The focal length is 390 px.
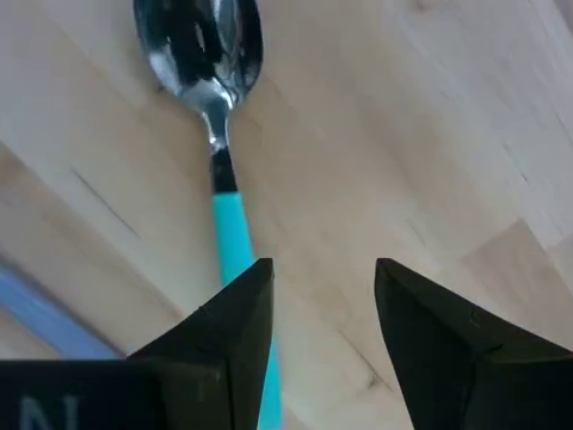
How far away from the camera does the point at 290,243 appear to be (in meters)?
0.15

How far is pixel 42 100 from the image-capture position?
5.38 inches

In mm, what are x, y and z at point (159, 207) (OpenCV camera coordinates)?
(-49, -3, 150)

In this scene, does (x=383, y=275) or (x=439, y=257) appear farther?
(x=439, y=257)

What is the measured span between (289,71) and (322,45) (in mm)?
14

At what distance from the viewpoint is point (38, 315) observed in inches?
6.38

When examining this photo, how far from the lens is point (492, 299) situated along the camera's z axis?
16.1 cm

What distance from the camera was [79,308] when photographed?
166 millimetres

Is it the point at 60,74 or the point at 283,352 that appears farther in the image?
the point at 283,352

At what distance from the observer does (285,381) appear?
178 mm

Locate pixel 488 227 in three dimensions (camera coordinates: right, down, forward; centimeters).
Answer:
(7.9, 0.5, 15.0)

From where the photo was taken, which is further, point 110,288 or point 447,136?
point 110,288

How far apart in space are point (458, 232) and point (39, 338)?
0.594 feet

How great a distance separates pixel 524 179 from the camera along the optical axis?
0.468 ft

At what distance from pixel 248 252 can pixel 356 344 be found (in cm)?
6.7

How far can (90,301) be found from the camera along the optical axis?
165 millimetres

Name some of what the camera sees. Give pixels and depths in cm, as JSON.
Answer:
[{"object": "teal-handled spoon", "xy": [217, 143], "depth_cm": 13.4}, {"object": "teal spoon", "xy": [225, 179], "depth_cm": 13.7}]

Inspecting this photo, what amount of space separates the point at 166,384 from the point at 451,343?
52 millimetres
